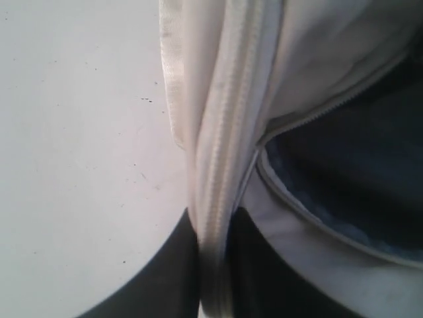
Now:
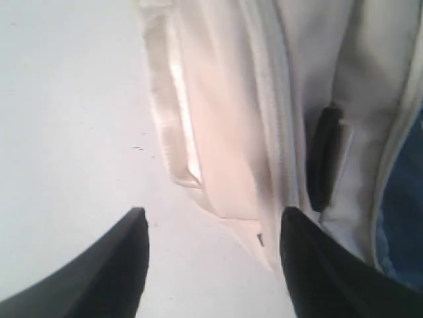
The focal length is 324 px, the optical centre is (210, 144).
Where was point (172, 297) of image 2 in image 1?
hidden
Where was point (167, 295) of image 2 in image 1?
hidden
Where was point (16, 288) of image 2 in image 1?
[14, 235]
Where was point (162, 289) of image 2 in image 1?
hidden
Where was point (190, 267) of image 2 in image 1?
hidden
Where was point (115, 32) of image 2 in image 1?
out of view
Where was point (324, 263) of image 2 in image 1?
on the gripper
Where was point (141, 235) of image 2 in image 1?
on the gripper
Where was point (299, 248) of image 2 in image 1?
on the gripper
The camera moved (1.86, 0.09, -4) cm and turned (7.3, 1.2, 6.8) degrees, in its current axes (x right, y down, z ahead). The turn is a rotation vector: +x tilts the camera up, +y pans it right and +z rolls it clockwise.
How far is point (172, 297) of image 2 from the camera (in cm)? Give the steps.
Match in image 1: hidden, so can't triangulate
Depth by eye ≈ 34.4 cm
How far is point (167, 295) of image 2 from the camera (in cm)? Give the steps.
Match in image 1: hidden, so can't triangulate
Depth by eye ≈ 34.4 cm
